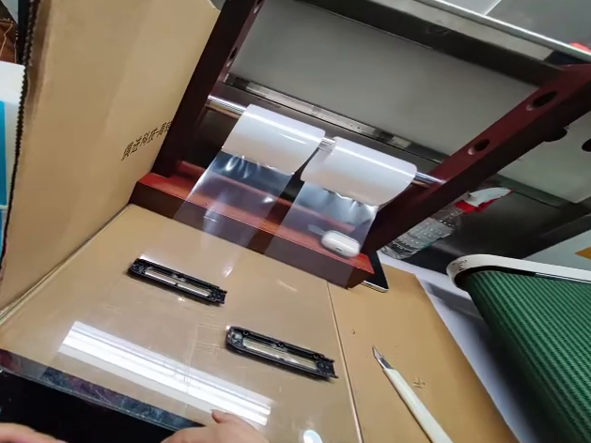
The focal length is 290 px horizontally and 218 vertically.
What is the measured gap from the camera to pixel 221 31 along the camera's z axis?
0.323m

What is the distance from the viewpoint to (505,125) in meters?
0.451

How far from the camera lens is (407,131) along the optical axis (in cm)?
60.6

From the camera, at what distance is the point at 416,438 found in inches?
13.58

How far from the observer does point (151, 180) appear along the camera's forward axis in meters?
0.412

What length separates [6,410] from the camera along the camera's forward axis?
35.6cm

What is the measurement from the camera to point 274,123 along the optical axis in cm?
39.3

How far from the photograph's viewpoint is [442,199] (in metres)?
0.488

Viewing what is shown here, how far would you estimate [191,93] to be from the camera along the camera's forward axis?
0.364 m
